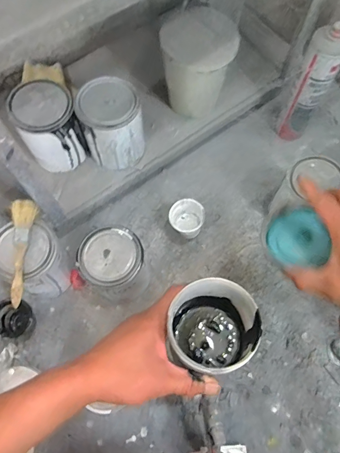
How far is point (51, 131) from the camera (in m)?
0.60
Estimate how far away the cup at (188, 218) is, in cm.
70.5
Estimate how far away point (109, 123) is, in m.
0.61
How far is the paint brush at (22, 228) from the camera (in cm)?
56.1
